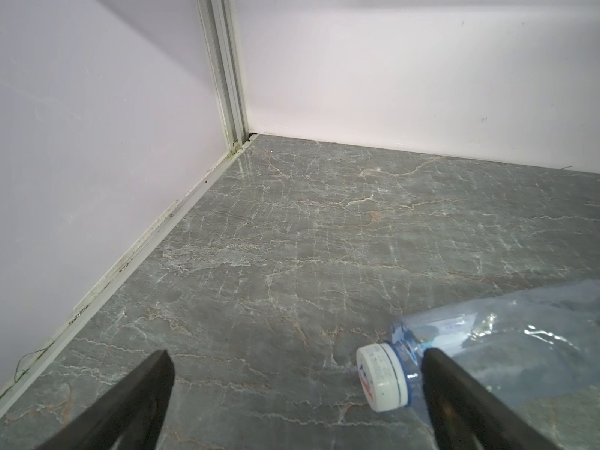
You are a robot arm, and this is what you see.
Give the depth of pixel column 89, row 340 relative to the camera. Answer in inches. 8.0
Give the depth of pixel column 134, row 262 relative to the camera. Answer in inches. 10.1
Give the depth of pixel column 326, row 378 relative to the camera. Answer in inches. 7.1
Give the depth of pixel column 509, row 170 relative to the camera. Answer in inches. 13.8
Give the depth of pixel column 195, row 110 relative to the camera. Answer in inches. 15.0
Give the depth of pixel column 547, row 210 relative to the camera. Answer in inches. 11.6
